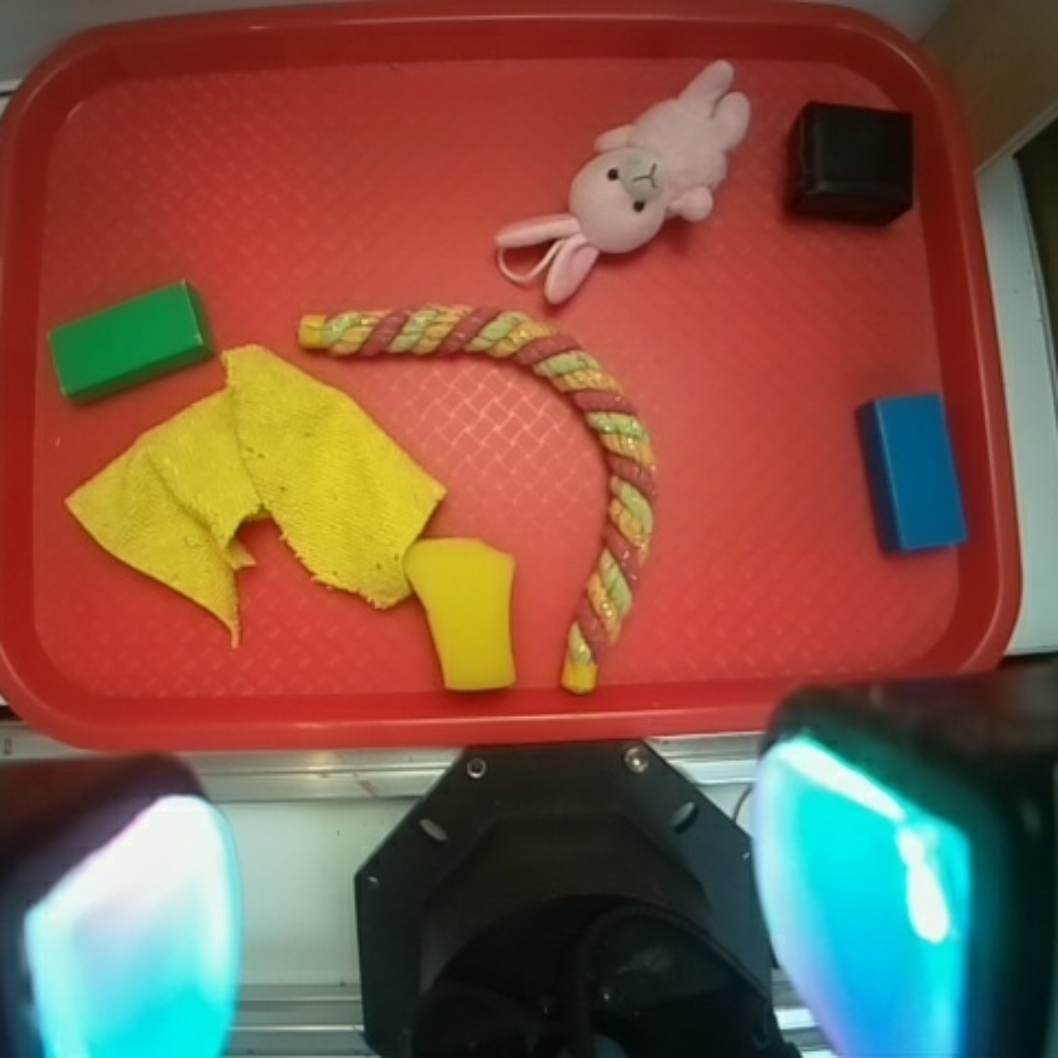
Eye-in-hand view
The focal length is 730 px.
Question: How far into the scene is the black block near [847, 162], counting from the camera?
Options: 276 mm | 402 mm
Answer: 276 mm

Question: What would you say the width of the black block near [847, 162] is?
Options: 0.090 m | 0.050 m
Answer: 0.050 m

